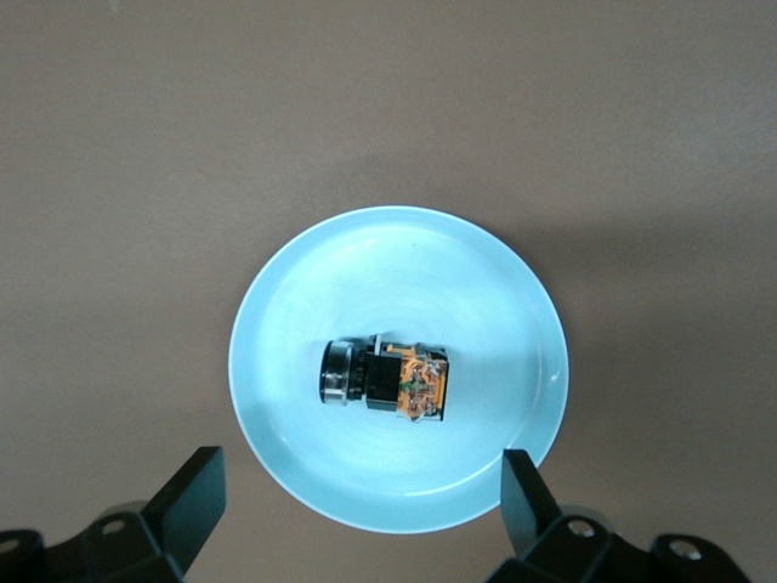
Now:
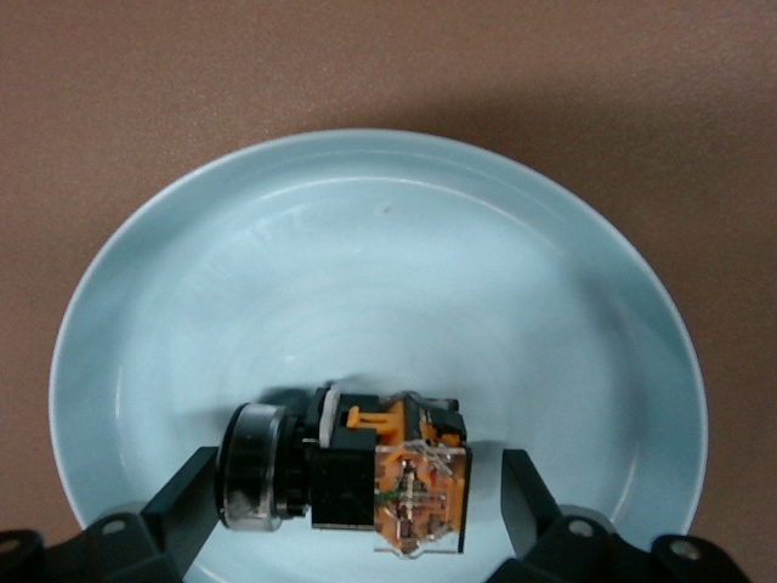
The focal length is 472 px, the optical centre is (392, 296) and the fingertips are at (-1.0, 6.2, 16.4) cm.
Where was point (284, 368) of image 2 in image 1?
[352, 325]
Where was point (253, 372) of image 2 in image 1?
[335, 326]
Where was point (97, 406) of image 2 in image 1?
[250, 343]
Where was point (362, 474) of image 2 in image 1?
[394, 371]
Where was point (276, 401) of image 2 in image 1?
[348, 341]
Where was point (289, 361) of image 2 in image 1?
[355, 321]
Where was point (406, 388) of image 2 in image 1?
[417, 340]
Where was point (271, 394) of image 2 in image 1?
[344, 338]
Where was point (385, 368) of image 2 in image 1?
[407, 329]
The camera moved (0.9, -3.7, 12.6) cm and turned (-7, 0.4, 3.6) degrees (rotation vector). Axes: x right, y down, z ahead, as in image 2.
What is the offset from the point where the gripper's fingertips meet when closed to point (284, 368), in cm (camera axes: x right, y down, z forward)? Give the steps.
Match in image 1: (352, 325)
Lens distortion: small
Without the rotation = (352, 325) rotated by (7, -0.4, -3.6) degrees = (349, 270)
Parallax in y = 270 − 368 = -98 px
Pixels from centre = 270 − 296 = -26 px
Depth = (focal length × move down − pixels from centre × move ahead) / parallax = (472 × (-3.7) − (-26) × 12.6) / (-98) = (-1746.4 − (-327.6)) / (-98) = -1418.8 / (-98) = 14.5 cm
Right of the camera = (x − centre x) × depth / focal length = (284 − 392) × 14.5 / 472 = -3.3 cm
Down from the camera = (y − centre y) × depth / focal length = (368 − 296) × 14.5 / 472 = 2.2 cm
Offset = (right, down, depth) − fingertips = (-3.3, 2.2, 14.5) − (-1.0, 6.2, 16.4) = (-2.3, -4.0, -1.9) cm
Between the fingers? no
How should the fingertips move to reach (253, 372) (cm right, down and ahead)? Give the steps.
Match in image 1: (335, 326)
Lens distortion: small
Without the rotation = (335, 326) rotated by (7, -0.4, -3.6) degrees = (332, 272)
Parallax in y = 272 − 372 = -100 px
Pixels from centre = 272 − 296 = -24 px
Depth = (focal length × move down − pixels from centre × move ahead) / parallax = (472 × (-3.7) − (-24) × 12.6) / (-100) = (-1746.4 − (-302.4)) / (-100) = -1444 / (-100) = 14.4 cm
Right of the camera = (x − centre x) × depth / focal length = (253 − 392) × 14.4 / 472 = -4.2 cm
Down from the camera = (y − centre y) × depth / focal length = (372 − 296) × 14.4 / 472 = 2.3 cm
Offset = (right, down, depth) − fingertips = (-4.2, 2.3, 14.4) − (-1.0, 6.2, 16.4) = (-3.2, -3.9, -2.0) cm
Between the fingers? no
